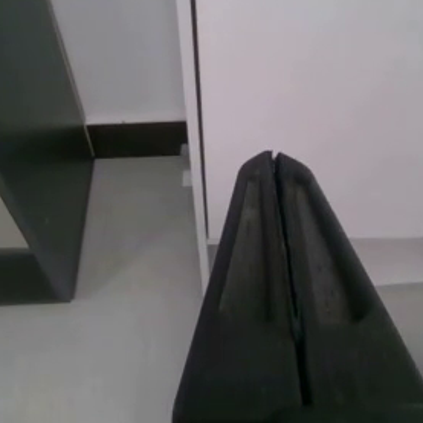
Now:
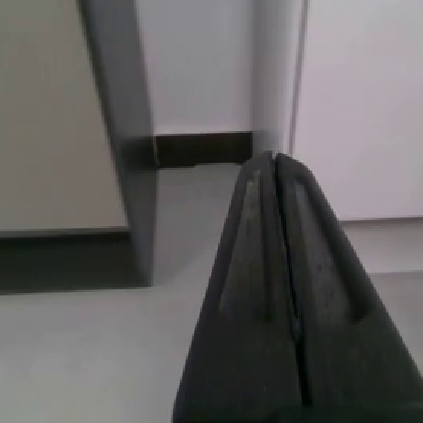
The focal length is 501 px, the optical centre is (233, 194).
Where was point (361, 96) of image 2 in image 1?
[283, 112]
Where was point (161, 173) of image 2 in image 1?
[96, 164]
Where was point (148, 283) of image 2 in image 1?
[68, 297]
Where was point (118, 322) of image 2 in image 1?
[32, 343]
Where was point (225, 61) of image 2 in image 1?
[157, 45]
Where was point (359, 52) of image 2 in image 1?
[275, 63]
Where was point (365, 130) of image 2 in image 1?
[293, 149]
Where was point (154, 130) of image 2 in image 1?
[85, 119]
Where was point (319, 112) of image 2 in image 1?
[235, 129]
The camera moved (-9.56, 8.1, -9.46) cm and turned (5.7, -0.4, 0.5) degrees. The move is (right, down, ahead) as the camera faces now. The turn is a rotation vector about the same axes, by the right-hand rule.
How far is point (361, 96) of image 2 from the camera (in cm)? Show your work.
Same point in image 1: (283, 112)
Lens distortion: small
Without the rotation = (283, 112) rotated by (-5.7, 0.4, -0.5) degrees = (285, 162)
Disparity in x = 285 - 361 = -76 px
Pixels from centre = 285 - 233 = 52 px
Depth = (focal length * move right - pixels from centre * move ahead) / disparity = (501 * (-9.56) - 52 * (-9.46)) / (-76) = (-4789.56 - (-491.92)) / (-76) = -4297.64 / (-76) = 56.5 cm
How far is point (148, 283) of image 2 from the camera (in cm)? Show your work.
Same point in image 1: (68, 297)
Lens distortion: small
Without the rotation = (68, 297) rotated by (-5.7, 0.4, -0.5) degrees = (69, 351)
Disparity in x = 69 - 148 = -79 px
Pixels from centre = 69 - 233 = -164 px
Depth = (focal length * move right - pixels from centre * move ahead) / disparity = (501 * (-9.56) - (-164) * (-9.46)) / (-79) = (-4789.56 - 1551.44) / (-79) = -6341 / (-79) = 80.3 cm
